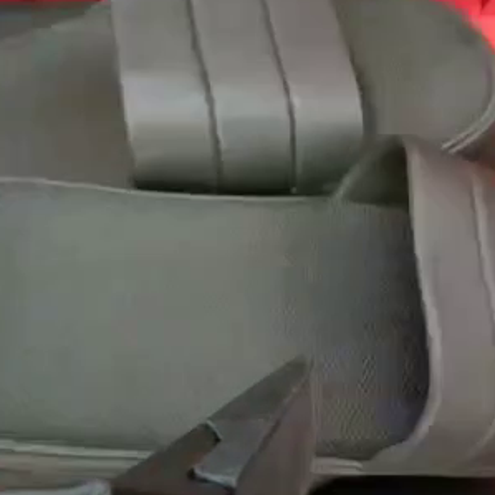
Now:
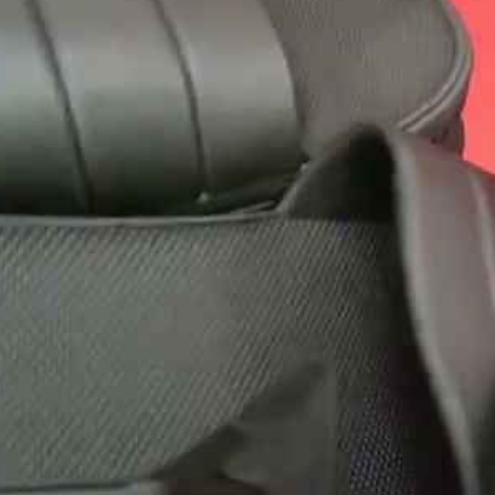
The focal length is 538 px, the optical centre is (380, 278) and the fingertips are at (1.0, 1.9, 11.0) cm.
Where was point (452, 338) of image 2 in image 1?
[449, 314]
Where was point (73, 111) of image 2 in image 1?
[217, 130]
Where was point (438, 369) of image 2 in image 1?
[434, 337]
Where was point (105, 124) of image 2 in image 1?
[236, 141]
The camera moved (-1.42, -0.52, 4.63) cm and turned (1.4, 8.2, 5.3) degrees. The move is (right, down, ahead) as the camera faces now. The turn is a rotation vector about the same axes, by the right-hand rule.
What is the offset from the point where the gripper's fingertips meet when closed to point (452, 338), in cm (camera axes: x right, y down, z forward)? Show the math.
Same point in image 1: (449, 314)
Lens distortion: small
With the camera's turn undone = (449, 314) rotated by (-1.4, -8.2, -5.3) degrees = (375, 324)
Disparity in x = 375 - 452 = -77 px
Pixels from centre = 375 - 380 = -5 px
Depth = (focal length · move right - pixels from centre · move ahead) / disparity = (538 · (-1.42) - (-5) · 4.63) / (-77) = (-763.96 - (-23.15)) / (-77) = -740.81 / (-77) = 9.6 cm
Right of the camera = (x - centre x) · depth / focal length = (452 - 380) · 9.6 / 538 = 1.3 cm
Down from the camera = (y - centre y) · depth / focal length = (338 - 278) · 9.6 / 538 = 1.1 cm
From the fingertips = (right, down, depth) - fingertips = (1.3, 1.1, 9.6) - (1.0, 1.9, 11.0) = (0.3, -0.8, -1.4) cm
Would the fingertips close on that exact spot? maybe
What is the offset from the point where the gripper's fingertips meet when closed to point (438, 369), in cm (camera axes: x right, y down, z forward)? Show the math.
Same point in image 1: (434, 337)
Lens distortion: small
With the camera's turn undone = (434, 337) rotated by (-1.4, -8.2, -5.3) degrees = (363, 348)
Disparity in x = 363 - 438 = -75 px
Pixels from centre = 363 - 380 = -17 px
Depth = (focal length · move right - pixels from centre · move ahead) / disparity = (538 · (-1.42) - (-17) · 4.63) / (-75) = (-763.96 - (-78.71)) / (-75) = -685.25 / (-75) = 9.1 cm
Right of the camera = (x - centre x) · depth / focal length = (438 - 380) · 9.1 / 538 = 1.0 cm
Down from the camera = (y - centre y) · depth / focal length = (369 - 278) · 9.1 / 538 = 1.5 cm
From the fingertips = (right, down, depth) - fingertips = (1.0, 1.5, 9.1) - (1.0, 1.9, 11.0) = (0.0, -0.4, -1.9) cm
Would the fingertips close on that exact spot? yes
